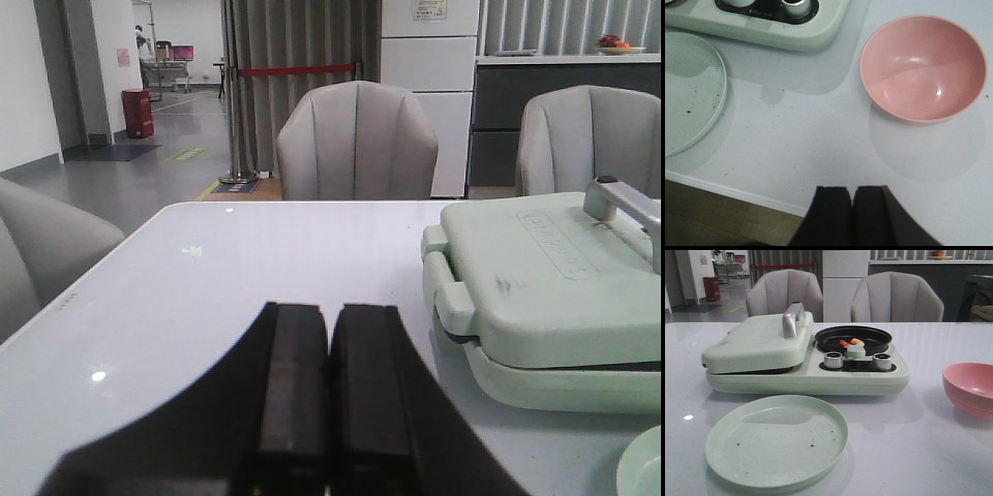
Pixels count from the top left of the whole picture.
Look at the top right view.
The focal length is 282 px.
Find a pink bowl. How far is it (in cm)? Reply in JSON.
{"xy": [923, 68], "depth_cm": 35.7}
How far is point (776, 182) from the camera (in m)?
0.329
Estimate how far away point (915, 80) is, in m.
0.354
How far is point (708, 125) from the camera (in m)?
0.334
